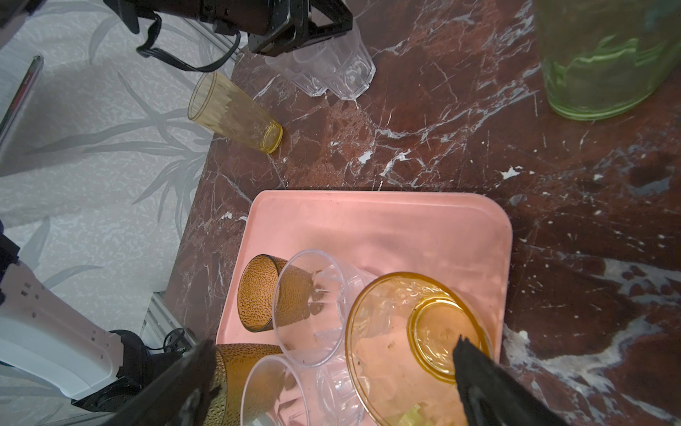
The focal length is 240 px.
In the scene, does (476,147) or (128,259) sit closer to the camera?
(476,147)

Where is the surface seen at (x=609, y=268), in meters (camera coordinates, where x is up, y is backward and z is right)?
(-0.033, -0.159, 0.184)

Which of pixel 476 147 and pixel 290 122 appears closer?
pixel 476 147

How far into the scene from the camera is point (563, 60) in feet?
0.490

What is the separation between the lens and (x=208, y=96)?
349 millimetres

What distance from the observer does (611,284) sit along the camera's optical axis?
0.157 meters

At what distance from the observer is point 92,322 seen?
320 millimetres

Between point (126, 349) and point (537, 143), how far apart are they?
56.0 centimetres

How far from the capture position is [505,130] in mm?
218

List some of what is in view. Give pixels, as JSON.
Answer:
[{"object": "orange glass", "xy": [416, 343]}, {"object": "tall yellow glass", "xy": [236, 114]}]

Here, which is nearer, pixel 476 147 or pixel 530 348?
pixel 530 348

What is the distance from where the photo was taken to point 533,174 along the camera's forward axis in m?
0.197

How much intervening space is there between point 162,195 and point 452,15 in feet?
2.491

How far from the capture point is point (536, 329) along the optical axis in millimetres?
174

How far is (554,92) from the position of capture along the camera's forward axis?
0.181 metres

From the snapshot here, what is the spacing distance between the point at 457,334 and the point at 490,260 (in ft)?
0.207

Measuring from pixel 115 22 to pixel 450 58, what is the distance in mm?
779

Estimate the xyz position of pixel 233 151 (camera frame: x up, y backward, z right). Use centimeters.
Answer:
(14.1, -57.9, -23.5)
